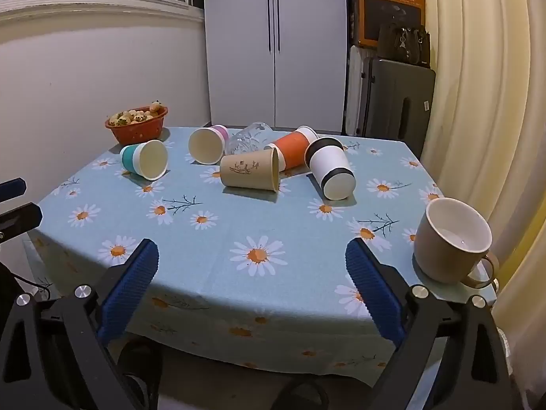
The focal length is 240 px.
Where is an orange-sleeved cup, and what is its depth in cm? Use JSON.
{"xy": [291, 148], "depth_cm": 42.8}
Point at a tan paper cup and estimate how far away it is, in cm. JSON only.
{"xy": [256, 169], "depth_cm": 36.7}
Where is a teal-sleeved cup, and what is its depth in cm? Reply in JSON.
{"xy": [146, 158], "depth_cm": 41.8}
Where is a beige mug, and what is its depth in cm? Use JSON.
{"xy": [444, 249], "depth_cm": 17.9}
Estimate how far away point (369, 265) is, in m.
0.083
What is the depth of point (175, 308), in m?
0.256
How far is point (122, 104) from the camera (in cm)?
95.1
